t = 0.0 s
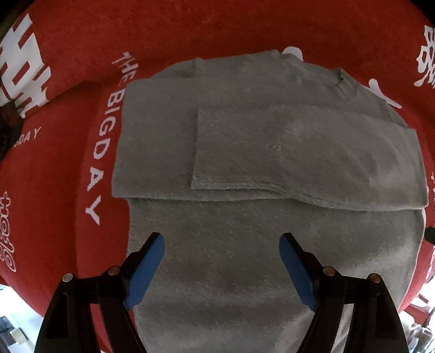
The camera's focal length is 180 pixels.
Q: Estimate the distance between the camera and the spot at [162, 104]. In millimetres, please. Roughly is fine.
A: 180 millimetres
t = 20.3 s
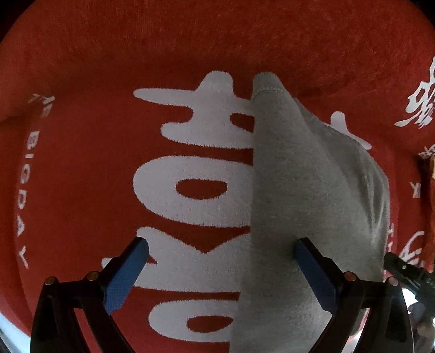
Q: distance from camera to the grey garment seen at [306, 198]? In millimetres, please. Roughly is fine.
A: 126 millimetres
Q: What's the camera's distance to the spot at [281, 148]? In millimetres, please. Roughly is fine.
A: 136 millimetres
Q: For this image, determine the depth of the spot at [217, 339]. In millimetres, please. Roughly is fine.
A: 131 millimetres
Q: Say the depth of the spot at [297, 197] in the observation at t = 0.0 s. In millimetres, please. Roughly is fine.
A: 143 millimetres
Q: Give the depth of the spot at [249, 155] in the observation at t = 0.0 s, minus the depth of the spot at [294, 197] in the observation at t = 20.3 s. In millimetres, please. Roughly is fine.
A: 27 millimetres
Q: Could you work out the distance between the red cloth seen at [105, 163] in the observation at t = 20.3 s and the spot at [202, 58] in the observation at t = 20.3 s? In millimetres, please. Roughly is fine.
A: 146 millimetres
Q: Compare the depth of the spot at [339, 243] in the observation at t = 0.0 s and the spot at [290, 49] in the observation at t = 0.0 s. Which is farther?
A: The spot at [290, 49] in the observation at t = 0.0 s
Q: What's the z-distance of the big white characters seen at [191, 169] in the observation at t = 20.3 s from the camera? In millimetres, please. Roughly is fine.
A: 170 millimetres
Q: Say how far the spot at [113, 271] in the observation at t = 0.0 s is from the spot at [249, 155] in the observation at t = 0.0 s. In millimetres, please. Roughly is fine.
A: 134 millimetres
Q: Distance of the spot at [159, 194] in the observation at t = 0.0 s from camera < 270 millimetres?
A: Yes
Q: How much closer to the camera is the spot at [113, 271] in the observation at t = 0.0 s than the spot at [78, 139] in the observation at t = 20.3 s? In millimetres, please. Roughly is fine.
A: 89 millimetres
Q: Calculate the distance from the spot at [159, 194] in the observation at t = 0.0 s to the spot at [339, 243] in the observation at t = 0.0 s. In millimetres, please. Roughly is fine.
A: 183 millimetres
